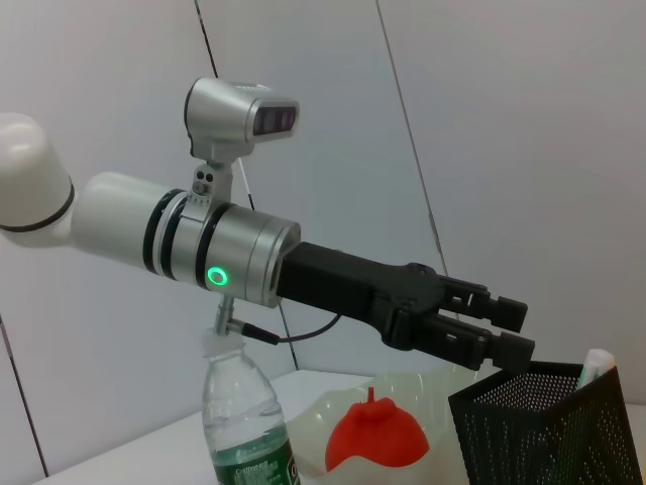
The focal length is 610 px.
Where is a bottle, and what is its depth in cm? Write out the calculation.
Position in the image: (243, 419)
Opposite edges: (203, 420), (276, 401)
Span in the image = √((276 - 203)² + (420 - 401)²) = 75 px
True span ≈ 5.5 cm
Distance from the camera = focal length · true span / span in the image = 610 · 5.5 / 75 = 44.7 cm
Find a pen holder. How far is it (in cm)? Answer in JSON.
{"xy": [528, 428], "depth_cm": 33.0}
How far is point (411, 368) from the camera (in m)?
0.803
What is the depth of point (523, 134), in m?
0.589
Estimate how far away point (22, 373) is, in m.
0.819
